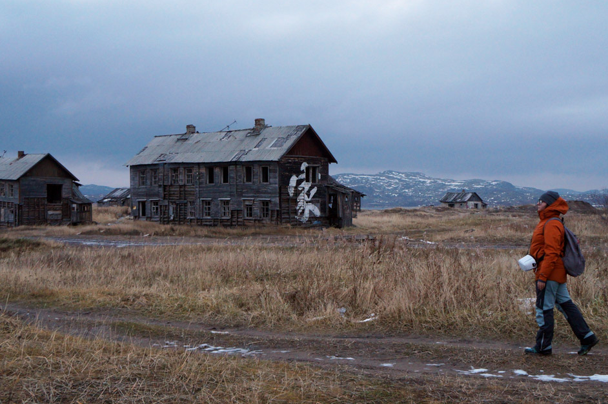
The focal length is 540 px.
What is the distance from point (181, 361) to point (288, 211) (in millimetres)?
29446

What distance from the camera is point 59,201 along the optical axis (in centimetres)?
4474

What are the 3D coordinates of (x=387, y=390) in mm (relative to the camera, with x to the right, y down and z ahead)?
(753, 1695, 4798)

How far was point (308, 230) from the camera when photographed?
32307 mm

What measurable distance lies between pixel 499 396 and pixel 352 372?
1.55m

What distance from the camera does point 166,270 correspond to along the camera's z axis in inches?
528

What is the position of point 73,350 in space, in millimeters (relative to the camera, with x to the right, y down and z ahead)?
(-2471, 1593, 5795)

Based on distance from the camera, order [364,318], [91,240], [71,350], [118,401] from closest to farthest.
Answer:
[118,401] < [71,350] < [364,318] < [91,240]

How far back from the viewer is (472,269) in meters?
9.92

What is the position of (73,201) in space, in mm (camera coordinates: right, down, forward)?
(-18880, -18, 44337)

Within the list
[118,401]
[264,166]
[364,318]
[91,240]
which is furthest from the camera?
[264,166]

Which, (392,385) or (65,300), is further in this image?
(65,300)

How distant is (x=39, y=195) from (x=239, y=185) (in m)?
17.9

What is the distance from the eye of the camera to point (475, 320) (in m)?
7.96

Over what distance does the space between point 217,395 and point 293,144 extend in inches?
1211

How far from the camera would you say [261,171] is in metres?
35.1

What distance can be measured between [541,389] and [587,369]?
131 cm

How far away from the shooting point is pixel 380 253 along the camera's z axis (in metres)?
11.9

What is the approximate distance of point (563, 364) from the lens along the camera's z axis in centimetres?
593

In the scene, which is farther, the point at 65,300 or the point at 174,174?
the point at 174,174

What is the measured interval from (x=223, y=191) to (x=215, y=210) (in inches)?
57.4

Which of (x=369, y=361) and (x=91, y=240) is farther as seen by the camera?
(x=91, y=240)

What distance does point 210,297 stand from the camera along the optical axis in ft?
33.3
